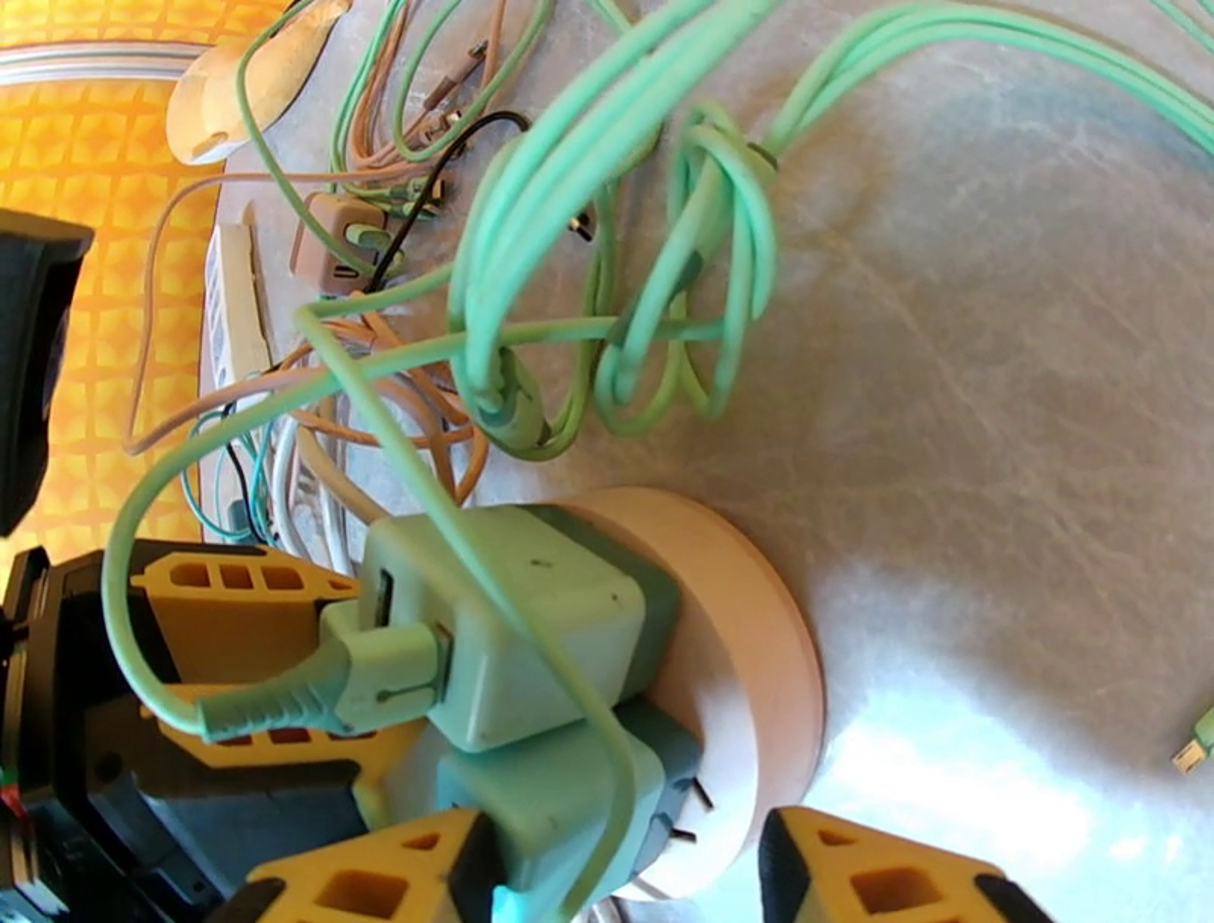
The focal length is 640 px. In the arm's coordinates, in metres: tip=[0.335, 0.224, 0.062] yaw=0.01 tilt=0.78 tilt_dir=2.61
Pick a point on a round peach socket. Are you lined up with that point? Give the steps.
Round peach socket: at (742, 652)
Spot straight below the gripper: (745, 738)
Offset right in the image ≈ -0.004 m
Offset up in the image ≈ 0.016 m
Image right, in the arm's axes = (cos(yaw), sin(yaw)) = (cos(0.01), sin(0.01)) = (1.000, 0.010)
Image up, in the arm's axes = (-sin(yaw), cos(yaw)) = (-0.010, 1.000)
Move = offset right * image right + offset up * image up = -0.004 * (1.000, 0.010) + 0.016 * (-0.010, 1.000) = (-0.004, 0.016) m
Goal = tip + move = (0.335, 0.224) + (-0.004, 0.016) = (0.331, 0.240) m
Distance to move = sqrt((-0.004)^2 + 0.016^2) = 0.016 m
Lined up (within 0.02 m)? 0.016 < 0.02, so yes
